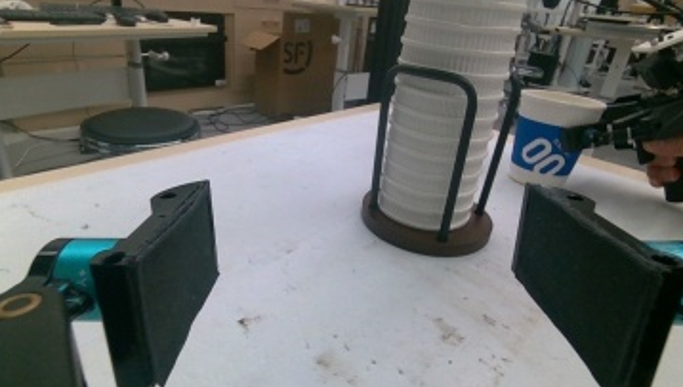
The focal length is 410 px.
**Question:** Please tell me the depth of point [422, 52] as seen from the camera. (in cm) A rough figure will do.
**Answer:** 27 cm.

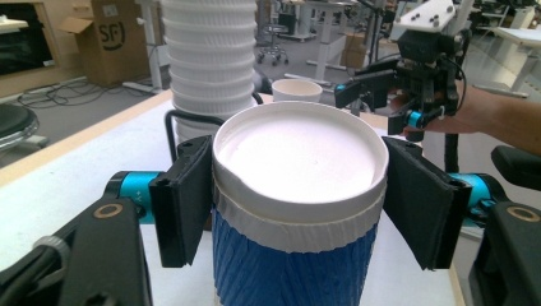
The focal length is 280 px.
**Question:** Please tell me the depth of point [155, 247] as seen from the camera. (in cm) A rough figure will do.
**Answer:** 27 cm.

